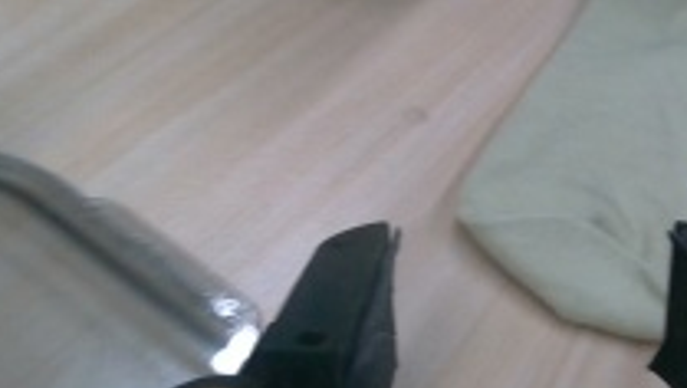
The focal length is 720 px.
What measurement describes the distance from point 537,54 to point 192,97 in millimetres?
97

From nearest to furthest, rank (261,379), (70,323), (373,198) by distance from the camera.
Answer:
(261,379) < (70,323) < (373,198)

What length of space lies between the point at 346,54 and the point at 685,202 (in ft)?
0.323

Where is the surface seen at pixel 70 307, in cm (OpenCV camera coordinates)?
(-4.9, 2.1, 13.9)

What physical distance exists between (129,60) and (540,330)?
0.113 meters

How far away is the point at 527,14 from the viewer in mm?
213

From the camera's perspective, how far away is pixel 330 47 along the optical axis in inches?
7.51

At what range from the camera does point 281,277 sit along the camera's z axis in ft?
0.496

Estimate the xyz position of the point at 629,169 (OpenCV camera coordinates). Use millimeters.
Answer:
(77, -7, 183)

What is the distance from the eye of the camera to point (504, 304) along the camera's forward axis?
0.507ft

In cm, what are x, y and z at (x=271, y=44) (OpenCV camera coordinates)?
(-1.7, -3.7, 18.8)

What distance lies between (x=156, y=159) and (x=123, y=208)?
0.014 meters

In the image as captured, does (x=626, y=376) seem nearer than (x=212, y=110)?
Yes

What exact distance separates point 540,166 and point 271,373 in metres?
0.119

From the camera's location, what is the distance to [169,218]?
0.509 ft

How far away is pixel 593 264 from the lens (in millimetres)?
159

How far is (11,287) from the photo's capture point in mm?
140

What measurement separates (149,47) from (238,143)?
0.034 metres

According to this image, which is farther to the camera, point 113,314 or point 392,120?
point 392,120

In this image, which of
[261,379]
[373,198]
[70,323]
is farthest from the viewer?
[373,198]

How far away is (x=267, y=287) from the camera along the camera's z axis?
0.149m

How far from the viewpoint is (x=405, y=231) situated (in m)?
0.162

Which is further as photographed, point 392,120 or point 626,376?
point 392,120
